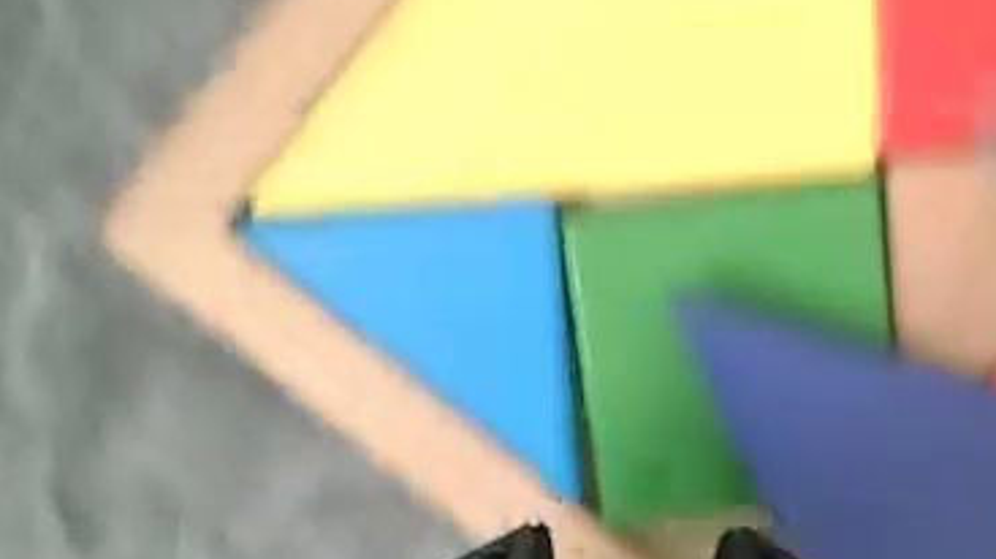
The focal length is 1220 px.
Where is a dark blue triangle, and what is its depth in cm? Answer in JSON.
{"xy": [886, 470], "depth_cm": 14.1}
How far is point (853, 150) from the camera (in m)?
0.136
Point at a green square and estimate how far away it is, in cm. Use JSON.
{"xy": [641, 378], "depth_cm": 13.9}
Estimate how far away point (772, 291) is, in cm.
13.8
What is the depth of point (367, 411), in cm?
13.8
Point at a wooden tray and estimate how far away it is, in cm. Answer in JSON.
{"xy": [196, 223], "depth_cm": 13.2}
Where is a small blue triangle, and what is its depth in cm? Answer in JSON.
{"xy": [441, 294], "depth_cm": 13.6}
